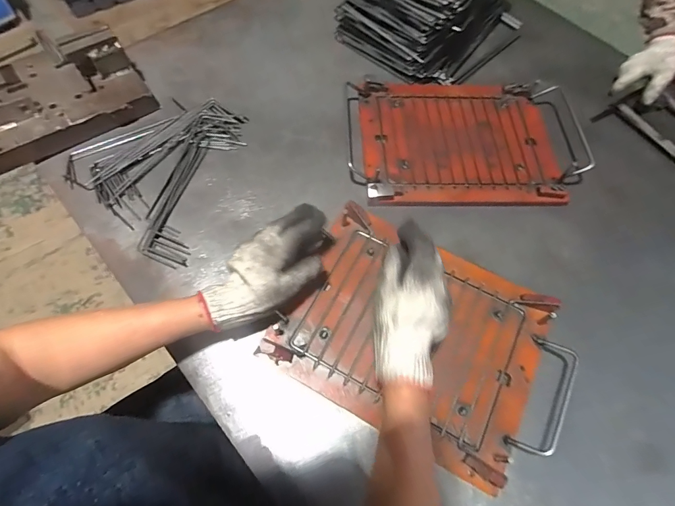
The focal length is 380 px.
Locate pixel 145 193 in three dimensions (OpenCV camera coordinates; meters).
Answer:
(-0.282, -0.088, 0.556)

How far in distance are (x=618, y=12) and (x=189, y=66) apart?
249.0cm

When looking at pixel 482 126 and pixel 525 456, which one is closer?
pixel 525 456

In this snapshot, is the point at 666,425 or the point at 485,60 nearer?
the point at 666,425

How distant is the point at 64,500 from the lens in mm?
225

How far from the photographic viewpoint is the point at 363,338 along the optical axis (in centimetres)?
47.2

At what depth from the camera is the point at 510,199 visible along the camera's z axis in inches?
23.03

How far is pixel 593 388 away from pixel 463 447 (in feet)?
0.613

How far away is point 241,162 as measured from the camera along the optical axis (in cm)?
60.1

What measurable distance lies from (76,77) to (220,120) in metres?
0.252

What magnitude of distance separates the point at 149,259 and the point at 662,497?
0.673 m

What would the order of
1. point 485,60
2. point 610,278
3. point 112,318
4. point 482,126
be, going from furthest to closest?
point 485,60
point 482,126
point 610,278
point 112,318

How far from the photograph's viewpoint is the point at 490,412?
444 millimetres

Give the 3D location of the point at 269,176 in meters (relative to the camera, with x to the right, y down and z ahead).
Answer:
(-0.107, -0.119, 0.594)

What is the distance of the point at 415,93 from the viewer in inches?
26.47

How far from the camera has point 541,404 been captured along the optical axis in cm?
45.0

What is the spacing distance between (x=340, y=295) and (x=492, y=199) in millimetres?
280

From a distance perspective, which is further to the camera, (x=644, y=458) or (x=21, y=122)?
(x=21, y=122)

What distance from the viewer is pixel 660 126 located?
706 millimetres

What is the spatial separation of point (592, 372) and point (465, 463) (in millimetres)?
209

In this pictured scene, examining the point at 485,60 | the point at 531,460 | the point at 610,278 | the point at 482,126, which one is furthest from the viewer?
the point at 485,60

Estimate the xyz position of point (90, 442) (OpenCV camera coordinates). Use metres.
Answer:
(-0.184, 0.142, 0.279)

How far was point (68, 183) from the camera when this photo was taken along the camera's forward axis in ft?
1.837
